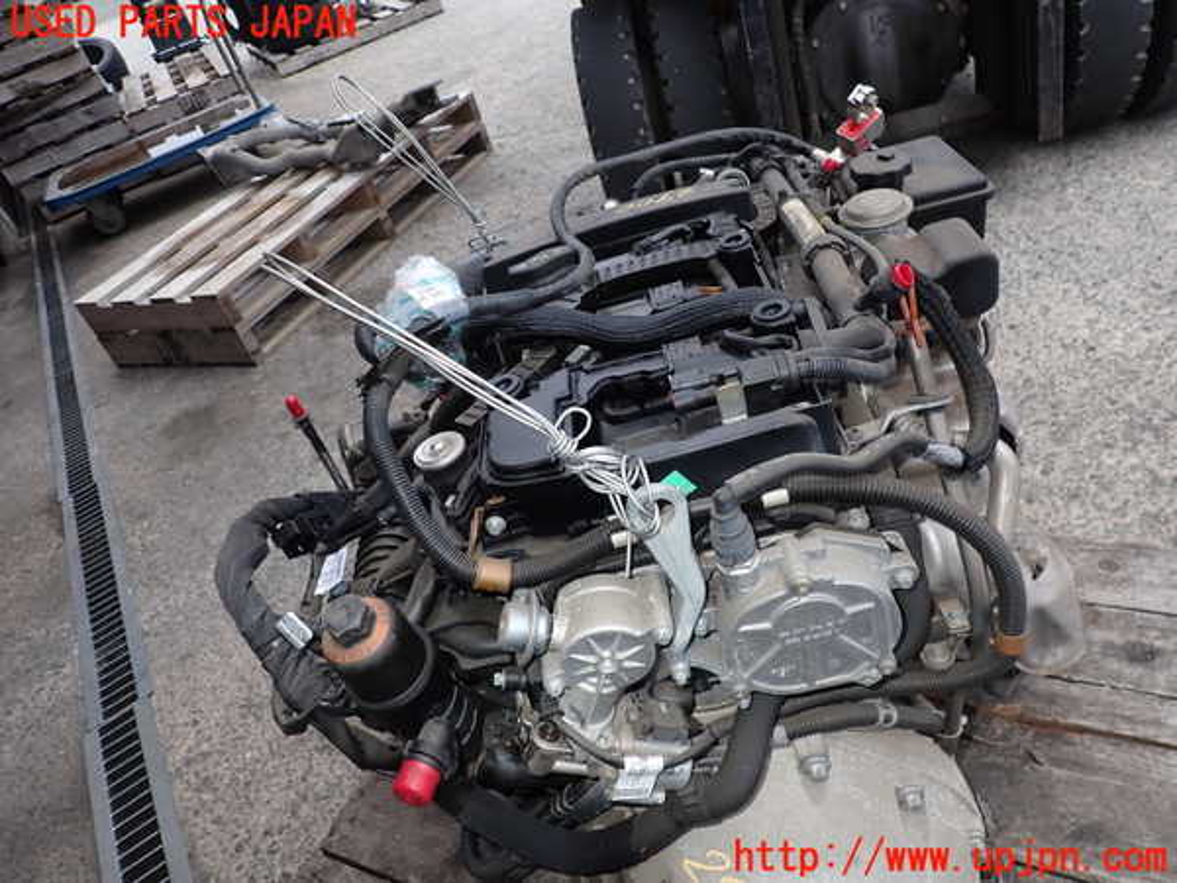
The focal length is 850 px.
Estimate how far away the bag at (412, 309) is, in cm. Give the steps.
Edges: (422, 254), (422, 387)
Physical span ≈ 11.0 cm
Apparent span = 387 - 254 = 133 px
Depth = focal length · physical span / apparent span = 850 · 11.0 / 133 = 70.3 cm
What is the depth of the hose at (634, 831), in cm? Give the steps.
Edges: (441, 805), (777, 707)
Physical span ≈ 22.8 cm
Apparent span = √((777 - 441)² + (805 - 707)²) = 350 px
Depth = focal length · physical span / apparent span = 850 · 22.8 / 350 = 55.4 cm
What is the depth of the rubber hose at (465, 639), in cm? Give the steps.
Edges: (438, 627), (505, 655)
Physical span ≈ 5.0 cm
Apparent span = √((505 - 438)² + (655 - 627)²) = 73 px
Depth = focal length · physical span / apparent span = 850 · 5.0 / 73 = 58.2 cm
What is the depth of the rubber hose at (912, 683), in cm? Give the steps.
Edges: (783, 716), (1016, 660)
Physical span ≈ 17.3 cm
Apparent span = √((1016 - 783)² + (716 - 660)²) = 240 px
Depth = focal length · physical span / apparent span = 850 · 17.3 / 240 = 61.3 cm
